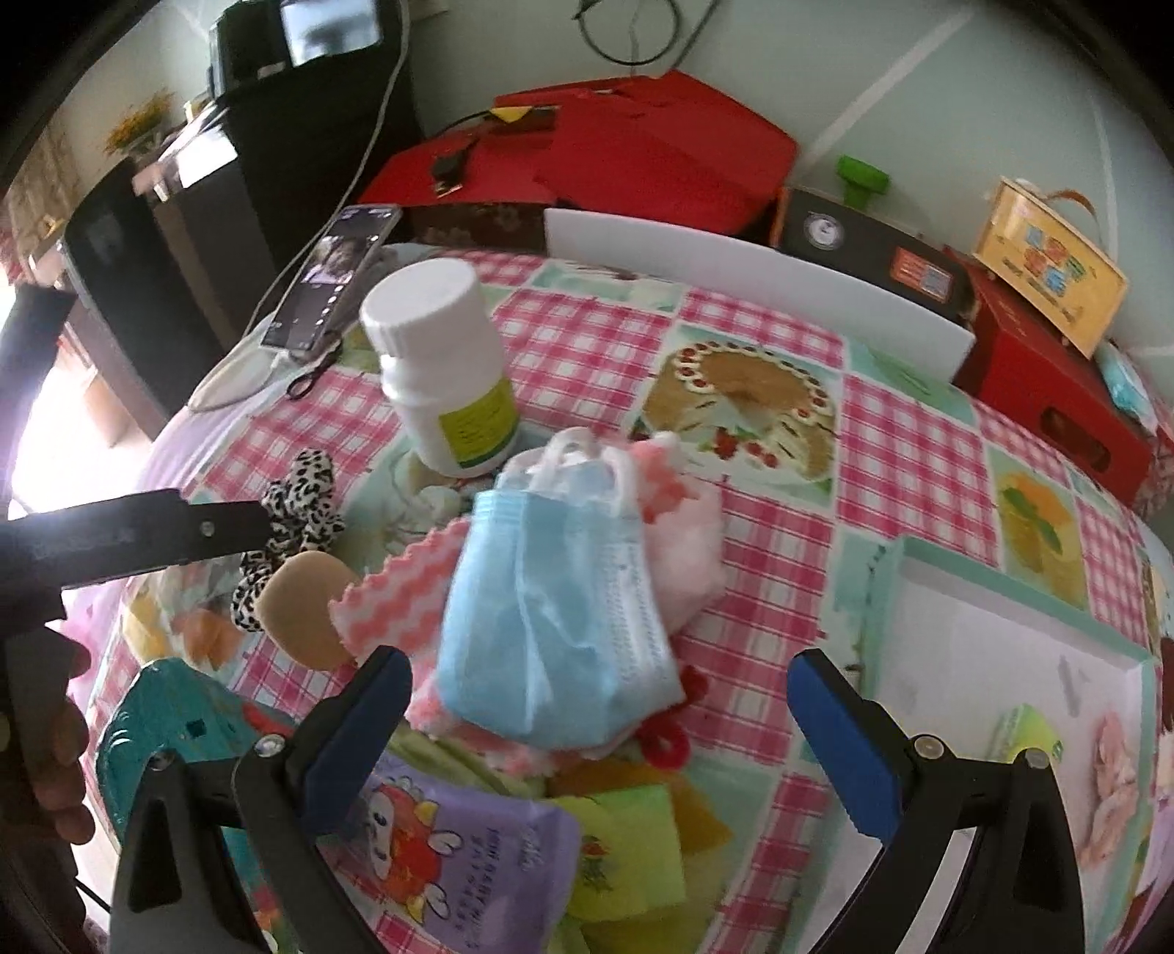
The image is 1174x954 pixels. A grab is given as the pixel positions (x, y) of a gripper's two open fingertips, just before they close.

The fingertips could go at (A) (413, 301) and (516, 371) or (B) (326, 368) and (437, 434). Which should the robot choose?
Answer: A

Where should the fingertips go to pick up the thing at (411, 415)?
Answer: [[357, 376], [514, 320]]

